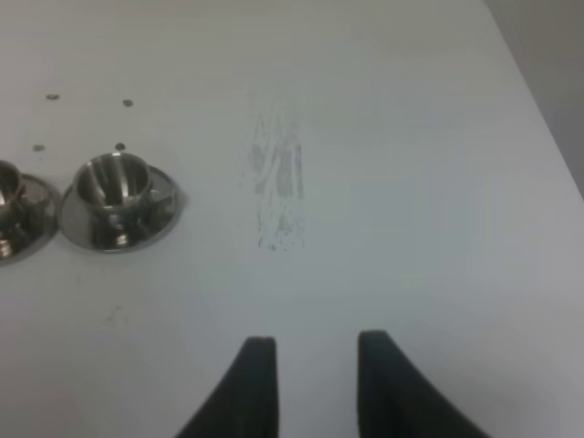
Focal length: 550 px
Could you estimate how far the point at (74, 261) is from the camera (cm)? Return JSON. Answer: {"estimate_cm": 42.4}
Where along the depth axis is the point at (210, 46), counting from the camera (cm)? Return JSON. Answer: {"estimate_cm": 60.8}
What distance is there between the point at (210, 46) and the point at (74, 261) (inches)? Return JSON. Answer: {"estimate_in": 11.8}
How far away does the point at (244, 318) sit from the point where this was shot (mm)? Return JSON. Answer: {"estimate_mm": 396}
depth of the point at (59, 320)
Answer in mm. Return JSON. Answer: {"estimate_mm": 393}
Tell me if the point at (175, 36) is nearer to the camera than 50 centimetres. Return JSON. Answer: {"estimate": false}
